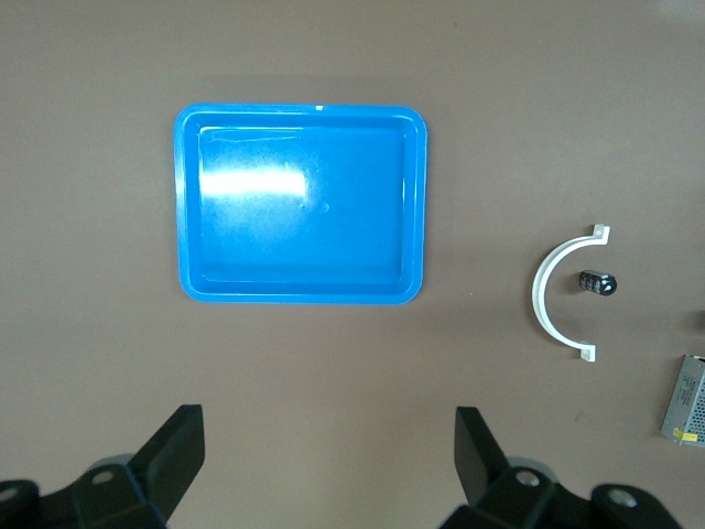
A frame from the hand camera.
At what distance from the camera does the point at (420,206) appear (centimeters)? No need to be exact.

58 cm

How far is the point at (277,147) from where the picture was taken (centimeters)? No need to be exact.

59 cm

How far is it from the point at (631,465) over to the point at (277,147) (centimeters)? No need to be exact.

73 cm

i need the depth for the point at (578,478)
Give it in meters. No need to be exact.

0.67 m

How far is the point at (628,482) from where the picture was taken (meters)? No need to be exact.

0.67 m

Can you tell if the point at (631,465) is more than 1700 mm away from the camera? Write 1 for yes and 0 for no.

0

